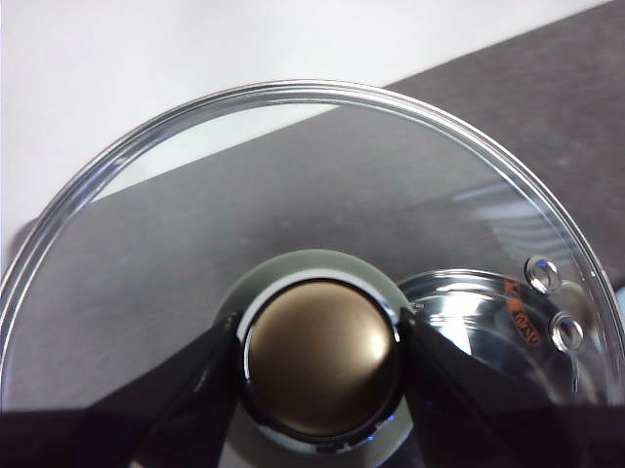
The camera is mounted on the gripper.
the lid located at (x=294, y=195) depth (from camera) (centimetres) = 70
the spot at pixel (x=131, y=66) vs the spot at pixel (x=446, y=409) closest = spot at pixel (x=446, y=409)
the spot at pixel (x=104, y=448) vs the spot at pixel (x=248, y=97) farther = spot at pixel (x=248, y=97)
